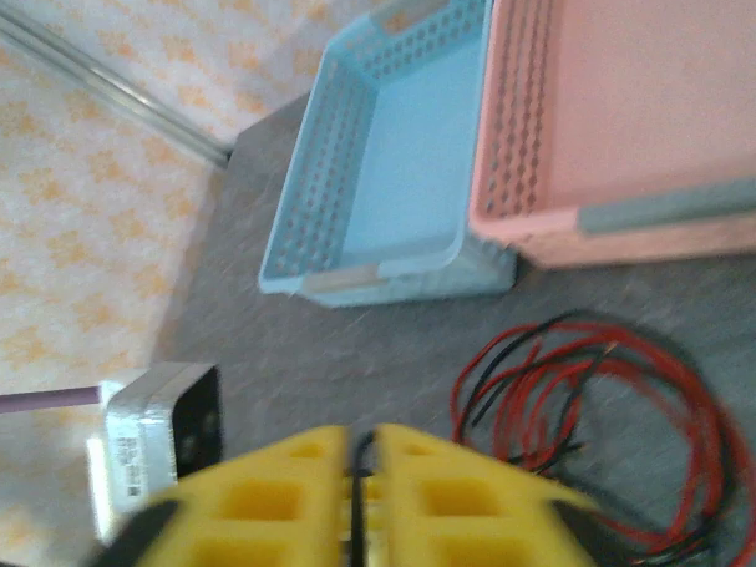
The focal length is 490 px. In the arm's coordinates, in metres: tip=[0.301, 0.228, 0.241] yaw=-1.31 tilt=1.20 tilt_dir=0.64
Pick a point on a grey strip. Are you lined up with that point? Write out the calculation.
Grey strip: pixel (735, 196)
Going straight down, the gripper lands at: (686, 527)
Error right in the image ≈ 0.074 m
Error up in the image ≈ 0.107 m
Image right, in the arm's axes = (cos(yaw), sin(yaw)) = (cos(-1.31), sin(-1.31)) = (0.258, -0.966)
Image up, in the arm's axes = (-sin(yaw), cos(yaw)) = (0.966, 0.258)
Move = error right × image right + error up × image up = 0.074 × (0.258, -0.966) + 0.107 × (0.966, 0.258) = (0.122, -0.044) m
Goal = tip + move = (0.301, 0.228) + (0.122, -0.044) = (0.423, 0.184) m
Distance to move = √(0.122² + (-0.044)²) = 0.130 m
Lined up (within 0.02 m)? 0.130 ≥ 0.02, so no
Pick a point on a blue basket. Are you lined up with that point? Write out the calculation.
Blue basket: pixel (370, 229)
Going straight down, the gripper lands at: (686, 527)
Error right in the image ≈ -0.189 m
Error up in the image ≈ 0.270 m
Image right, in the arm's axes = (cos(yaw), sin(yaw)) = (cos(-1.31), sin(-1.31)) = (0.258, -0.966)
Image up, in the arm's axes = (-sin(yaw), cos(yaw)) = (0.966, 0.258)
Move = error right × image right + error up × image up = -0.189 × (0.258, -0.966) + 0.270 × (0.966, 0.258) = (0.212, 0.252) m
Goal = tip + move = (0.301, 0.228) + (0.212, 0.252) = (0.513, 0.480) m
Distance to move = √(0.212² + 0.252²) = 0.329 m
Lined up (within 0.02 m)? 0.329 ≥ 0.02, so no
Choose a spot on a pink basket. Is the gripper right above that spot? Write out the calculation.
Pink basket: pixel (615, 148)
Going straight down, the gripper lands at: (686, 527)
Error right in the image ≈ 0.032 m (measured parallel to the ground, though from here the point appears left of the landing spot)
Error up in the image ≈ 0.224 m
Image right, in the arm's axes = (cos(yaw), sin(yaw)) = (cos(-1.31), sin(-1.31)) = (0.258, -0.966)
Image up, in the arm's axes = (-sin(yaw), cos(yaw)) = (0.966, 0.258)
Move = error right × image right + error up × image up = 0.032 × (0.258, -0.966) + 0.224 × (0.966, 0.258) = (0.225, 0.027) m
Goal = tip + move = (0.301, 0.228) + (0.225, 0.027) = (0.526, 0.255) m
Distance to move = √(0.225² + 0.027²) = 0.227 m
Lined up (within 0.02 m)? 0.227 ≥ 0.02, so no
